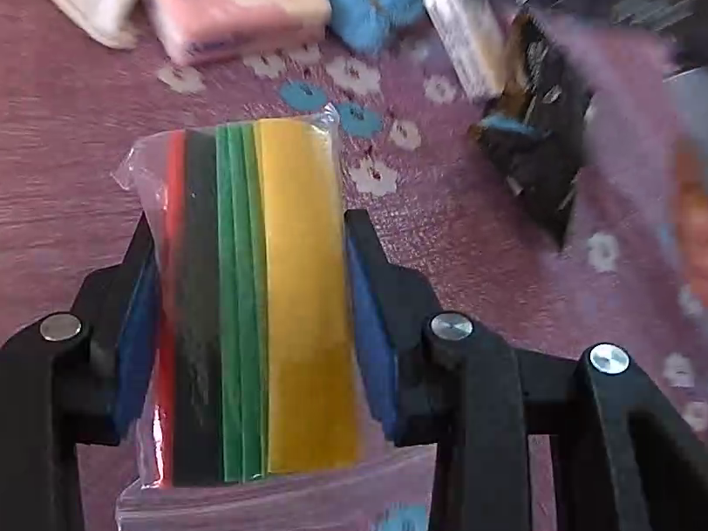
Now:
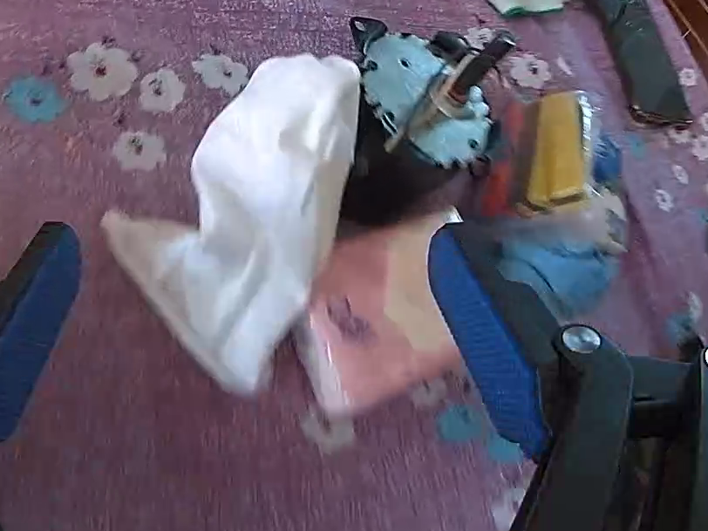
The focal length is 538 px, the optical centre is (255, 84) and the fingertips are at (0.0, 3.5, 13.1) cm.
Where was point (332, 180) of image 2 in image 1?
out of view
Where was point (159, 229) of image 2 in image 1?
out of view
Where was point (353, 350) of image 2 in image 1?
[184, 1]
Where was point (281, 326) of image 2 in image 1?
out of view
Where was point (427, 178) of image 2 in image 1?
out of view
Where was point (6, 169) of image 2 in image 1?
out of view
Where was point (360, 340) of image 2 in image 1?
out of view
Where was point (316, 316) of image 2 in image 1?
out of view
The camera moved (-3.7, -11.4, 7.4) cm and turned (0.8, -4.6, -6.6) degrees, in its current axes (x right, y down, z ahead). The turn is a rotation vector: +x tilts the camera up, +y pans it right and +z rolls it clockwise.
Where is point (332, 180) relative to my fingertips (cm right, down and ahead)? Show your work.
Match in image 1: out of view, so can't triangulate
Depth ≈ 14.2 cm
Right of the camera = (x - centre x) × depth / focal length = (332 - 255) × 14.2 / 538 = 2.0 cm
Down from the camera = (y - centre y) × depth / focal length = (180 - 84) × 14.2 / 538 = 2.5 cm
Offset = (right, down, depth) - fingertips = (2.0, 2.5, 14.2) - (0.0, 3.5, 13.1) = (2.0, -1.0, 1.1) cm
Between the fingers? maybe
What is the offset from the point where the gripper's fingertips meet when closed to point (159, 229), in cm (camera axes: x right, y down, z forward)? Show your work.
Match in image 1: out of view, so can't triangulate
Depth ≈ 17.1 cm
Right of the camera ≈ -3.2 cm
Down from the camera ≈ 4.8 cm
Offset = (right, down, depth) - fingertips = (-3.2, 4.8, 17.1) - (0.0, 3.5, 13.1) = (-3.2, 1.3, 4.0) cm
Between the fingers? no
